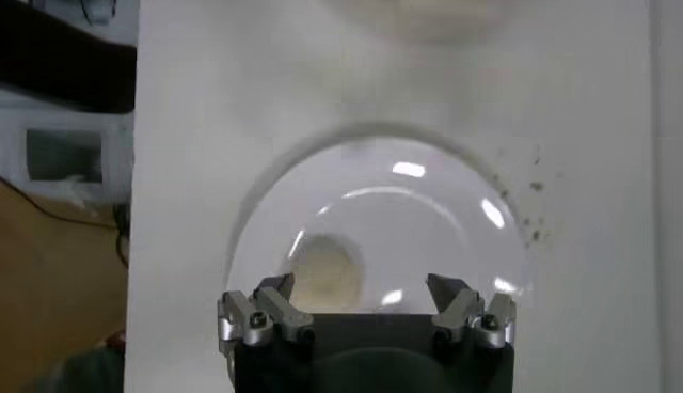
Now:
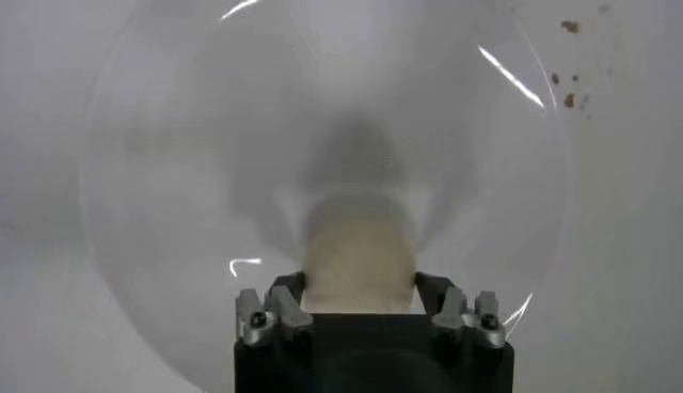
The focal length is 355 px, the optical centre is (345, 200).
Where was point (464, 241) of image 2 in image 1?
hidden
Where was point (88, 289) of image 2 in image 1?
[215, 358]
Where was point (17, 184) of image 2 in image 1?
[179, 288]
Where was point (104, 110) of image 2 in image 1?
[237, 246]
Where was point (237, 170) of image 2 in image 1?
[314, 283]
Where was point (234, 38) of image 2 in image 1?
[318, 200]
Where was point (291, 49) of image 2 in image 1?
[353, 207]
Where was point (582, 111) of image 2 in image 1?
[544, 243]
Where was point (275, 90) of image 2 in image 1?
[342, 232]
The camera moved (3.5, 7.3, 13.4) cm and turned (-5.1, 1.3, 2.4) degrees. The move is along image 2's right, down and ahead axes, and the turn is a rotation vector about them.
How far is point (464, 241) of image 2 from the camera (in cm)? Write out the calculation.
Match in image 1: hidden, so can't triangulate
Depth ≈ 25.5 cm
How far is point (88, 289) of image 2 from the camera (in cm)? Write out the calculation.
Match in image 1: (215, 358)
Lens distortion: small
Corrected for the turn = (215, 358) rotated by (5.1, -1.3, -2.4) degrees = (216, 328)
Disparity in x = 216 - 88 = 128 px
Pixels from centre = 216 - 345 = -129 px
Depth = (focal length · move right - pixels from centre · move ahead) / disparity = (355 · 3.5 - (-129) · 13.4) / 128 = (1242.5 - (-1728.6)) / 128 = 2971.1 / 128 = 23.2 cm
